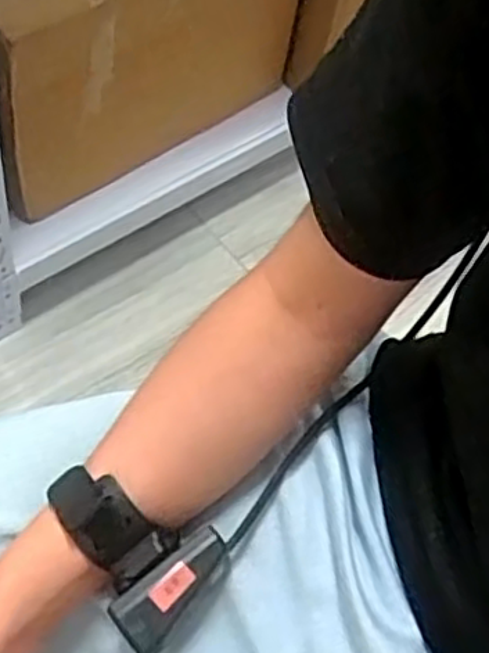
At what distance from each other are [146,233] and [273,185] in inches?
9.69

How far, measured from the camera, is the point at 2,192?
0.94 metres

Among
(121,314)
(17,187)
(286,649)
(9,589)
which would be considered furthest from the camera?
(121,314)

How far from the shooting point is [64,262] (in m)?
1.12

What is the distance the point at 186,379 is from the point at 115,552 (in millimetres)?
98

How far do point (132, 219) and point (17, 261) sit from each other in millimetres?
182

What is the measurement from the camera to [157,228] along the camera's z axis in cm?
124.9

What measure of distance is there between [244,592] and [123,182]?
0.75 m

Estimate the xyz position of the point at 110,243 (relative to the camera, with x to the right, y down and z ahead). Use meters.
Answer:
(-0.189, -0.117, 1.172)

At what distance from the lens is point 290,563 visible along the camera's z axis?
0.49 meters

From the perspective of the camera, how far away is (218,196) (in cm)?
129.7

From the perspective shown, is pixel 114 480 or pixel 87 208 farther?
pixel 87 208

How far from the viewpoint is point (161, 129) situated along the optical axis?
1186 millimetres

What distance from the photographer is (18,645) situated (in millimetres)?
446

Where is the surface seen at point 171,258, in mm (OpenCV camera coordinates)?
(-113, -104, 1282)

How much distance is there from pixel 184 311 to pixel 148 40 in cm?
39.9

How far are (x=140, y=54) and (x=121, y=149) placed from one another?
0.17 m

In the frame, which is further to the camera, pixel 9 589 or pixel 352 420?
pixel 352 420

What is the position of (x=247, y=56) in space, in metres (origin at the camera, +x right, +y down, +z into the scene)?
(0.004, -0.386, 1.185)

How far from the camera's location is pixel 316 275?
43.1 cm

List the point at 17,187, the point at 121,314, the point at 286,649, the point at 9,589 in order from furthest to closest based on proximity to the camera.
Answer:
the point at 121,314, the point at 17,187, the point at 286,649, the point at 9,589

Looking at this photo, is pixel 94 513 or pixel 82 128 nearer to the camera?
pixel 94 513

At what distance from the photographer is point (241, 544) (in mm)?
490
